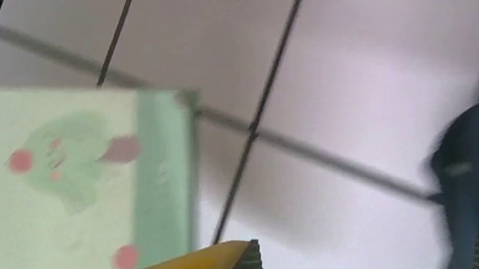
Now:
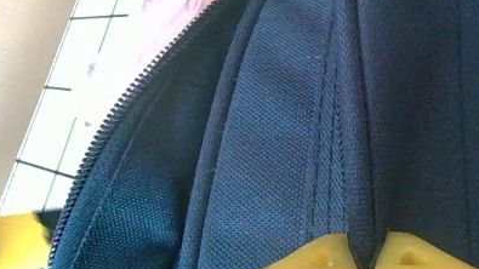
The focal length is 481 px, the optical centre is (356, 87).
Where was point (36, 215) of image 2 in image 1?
out of view
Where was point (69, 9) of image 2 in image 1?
out of view
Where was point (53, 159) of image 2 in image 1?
out of view
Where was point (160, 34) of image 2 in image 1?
out of view
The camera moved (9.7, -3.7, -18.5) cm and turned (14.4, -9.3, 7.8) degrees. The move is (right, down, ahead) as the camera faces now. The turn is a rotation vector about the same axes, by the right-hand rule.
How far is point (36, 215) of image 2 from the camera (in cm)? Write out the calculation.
In image 1: out of view, so can't triangulate
Depth by eye ≈ 26.7 cm
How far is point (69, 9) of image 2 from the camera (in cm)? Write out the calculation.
In image 1: out of view, so can't triangulate
Depth by eye ≈ 69.6 cm
